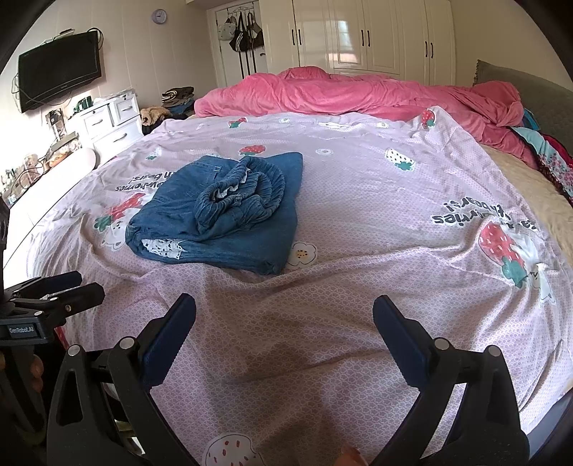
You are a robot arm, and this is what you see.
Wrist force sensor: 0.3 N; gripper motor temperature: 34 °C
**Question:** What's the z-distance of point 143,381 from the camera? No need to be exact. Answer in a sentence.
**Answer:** Along the camera's viewing axis, point 143,381 is 0.05 metres out.

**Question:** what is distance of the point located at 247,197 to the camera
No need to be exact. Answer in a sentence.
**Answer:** The distance between the camera and the point located at 247,197 comes out to 0.23 metres.

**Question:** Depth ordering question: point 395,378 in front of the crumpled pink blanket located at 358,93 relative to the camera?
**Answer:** Yes.

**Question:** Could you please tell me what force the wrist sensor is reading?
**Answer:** 0.3 N

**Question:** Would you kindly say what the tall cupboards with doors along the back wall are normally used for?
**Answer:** They are normally used for storing things such as clothes and household items.

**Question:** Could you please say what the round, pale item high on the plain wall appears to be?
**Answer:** It appears to be a small wall clock or a similar round fixture.

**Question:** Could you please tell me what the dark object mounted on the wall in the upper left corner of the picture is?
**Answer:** A flat screen, like a TV

